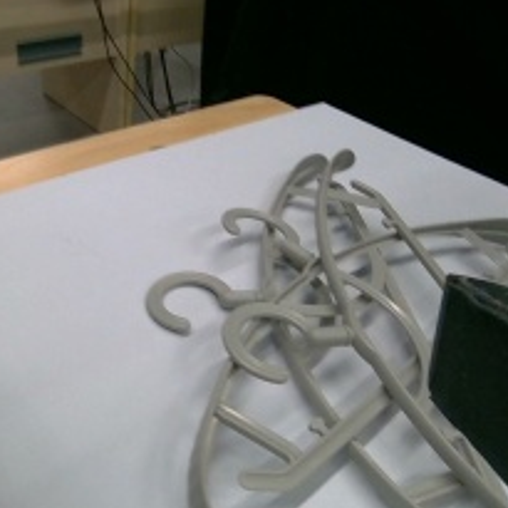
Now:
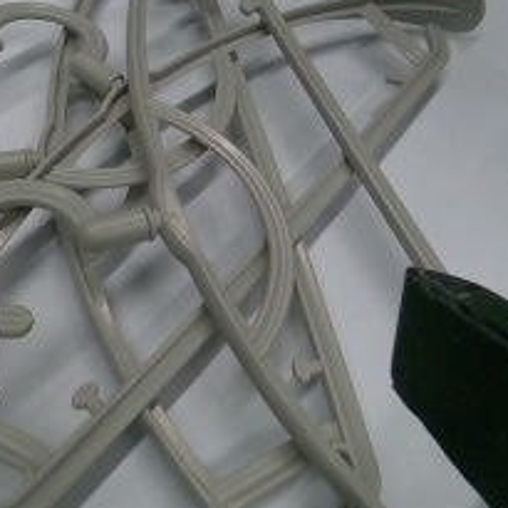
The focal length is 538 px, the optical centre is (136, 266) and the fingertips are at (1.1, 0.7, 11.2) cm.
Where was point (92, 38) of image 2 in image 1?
[289, 232]
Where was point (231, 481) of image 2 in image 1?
[414, 488]
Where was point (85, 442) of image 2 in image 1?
[319, 449]
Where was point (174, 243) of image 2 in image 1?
[363, 347]
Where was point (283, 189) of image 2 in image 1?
[422, 331]
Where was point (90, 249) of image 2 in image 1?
[312, 346]
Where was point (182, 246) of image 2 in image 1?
[368, 349]
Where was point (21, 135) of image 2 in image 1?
[243, 284]
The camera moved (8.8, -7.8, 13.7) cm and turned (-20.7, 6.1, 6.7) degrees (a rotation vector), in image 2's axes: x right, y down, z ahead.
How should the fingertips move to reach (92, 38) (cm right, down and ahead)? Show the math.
In image 1: (289, 232)
Lens distortion: small
Corrected for the turn = (289, 232) rotated by (20.7, -6.1, -6.7) degrees = (223, 10)
Disparity in x = 223 − 92 = 131 px
Pixels from centre = 223 − 136 = 87 px
Depth = (focal length × move right − pixels from centre × move ahead) ÷ disparity = (538 × 8.8 − 87 × 13.7) ÷ 131 = (4734.4 − 1191.9) ÷ 131 = 3542.5 ÷ 131 = 27.0 cm
Right of the camera = (x − centre x) × depth ÷ focal length = (92 − 136) × 27.0 ÷ 538 = -2.2 cm
Down from the camera = (y − centre y) × depth ÷ focal length = (38 − 266) × 27.0 ÷ 538 = -11.4 cm
From the fingertips = (right, down, depth) − fingertips = (-2.2, -11.4, 27.0) − (1.1, 0.7, 11.2) = (-3.3, -12.1, 15.8) cm
If I closed now, would that point be between the fingertips? no
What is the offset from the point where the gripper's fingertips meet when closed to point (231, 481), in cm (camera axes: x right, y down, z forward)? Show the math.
In image 1: (414, 488)
Lens distortion: small
Corrected for the turn = (414, 488) rotated by (20.7, -6.1, -6.7) degrees = (340, 251)
Disparity in y = 251 − 481 = -230 px
Pixels from centre = 251 − 266 = -15 px
Depth = (focal length × move down − pixels from centre × move ahead) ÷ disparity = (538 × (-7.8) − (-15) × 13.7) ÷ (-230) = (-4196.4 − (-205.5)) ÷ (-230) = -3990.9 ÷ (-230) = 17.4 cm
Right of the camera = (x − centre x) × depth ÷ focal length = (231 − 136) × 17.4 ÷ 538 = 3.1 cm
Down from the camera = (y − centre y) × depth ÷ focal length = (481 − 266) × 17.4 ÷ 538 = 7.0 cm
From the fingertips = (right, down, depth) − fingertips = (3.1, 7.0, 17.4) − (1.1, 0.7, 11.2) = (2.0, 6.3, 6.2) cm
If I closed now, would that point be between the fingertips? no
